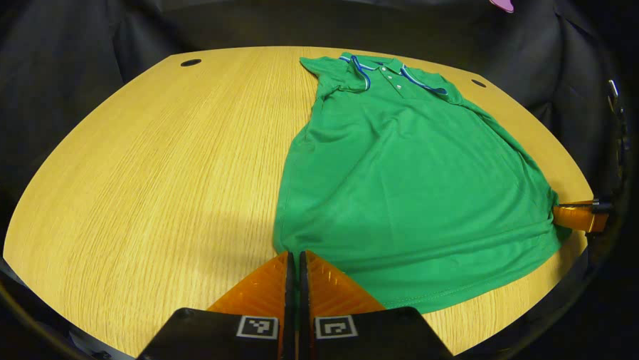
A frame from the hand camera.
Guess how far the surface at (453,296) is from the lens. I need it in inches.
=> 5.3
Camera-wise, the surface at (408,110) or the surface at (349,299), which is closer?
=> surface at (349,299)
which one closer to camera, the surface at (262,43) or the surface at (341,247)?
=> surface at (341,247)
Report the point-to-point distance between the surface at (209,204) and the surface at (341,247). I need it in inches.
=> 4.6
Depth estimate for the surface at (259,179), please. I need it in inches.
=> 7.9
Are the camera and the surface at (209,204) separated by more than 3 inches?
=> Yes.
